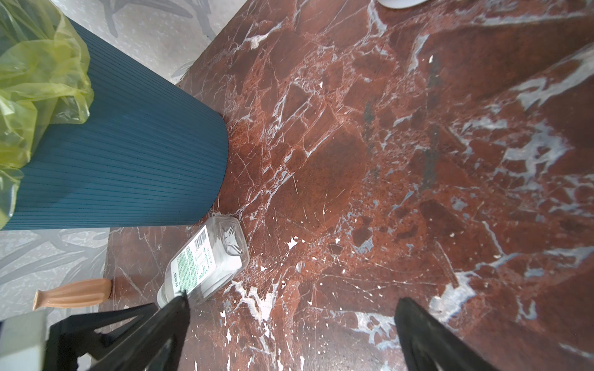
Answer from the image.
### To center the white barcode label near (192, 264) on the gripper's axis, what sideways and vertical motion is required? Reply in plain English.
The sideways and vertical offset from the gripper's axis to the white barcode label near (192, 264) is 11.5 centimetres left and 10.5 centimetres down.

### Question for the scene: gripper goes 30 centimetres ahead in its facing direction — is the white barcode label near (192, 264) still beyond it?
no

